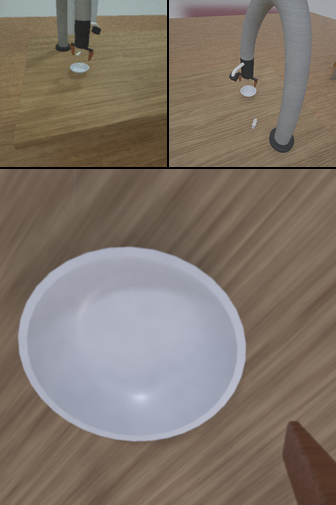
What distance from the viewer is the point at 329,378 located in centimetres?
17.9

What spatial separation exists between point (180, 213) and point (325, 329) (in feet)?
0.247

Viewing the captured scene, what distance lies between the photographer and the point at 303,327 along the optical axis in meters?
0.167

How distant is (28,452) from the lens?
20.5 cm

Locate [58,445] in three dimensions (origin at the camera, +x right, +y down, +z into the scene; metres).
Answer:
(-0.053, 0.052, 0.202)

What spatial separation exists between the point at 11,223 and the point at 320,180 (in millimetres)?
109

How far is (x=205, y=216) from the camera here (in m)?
0.147

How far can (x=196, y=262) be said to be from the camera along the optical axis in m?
0.155

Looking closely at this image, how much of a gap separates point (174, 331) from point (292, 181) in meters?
0.069

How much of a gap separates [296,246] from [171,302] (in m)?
0.050

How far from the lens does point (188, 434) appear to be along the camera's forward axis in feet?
0.647

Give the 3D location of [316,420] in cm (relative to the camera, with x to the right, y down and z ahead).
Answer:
(6.9, 3.9, 19.1)

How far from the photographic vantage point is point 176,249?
15.3cm

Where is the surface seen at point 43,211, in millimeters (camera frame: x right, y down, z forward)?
(-44, -44, 147)

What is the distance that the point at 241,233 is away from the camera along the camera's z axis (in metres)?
0.149

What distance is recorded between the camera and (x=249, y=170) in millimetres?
139
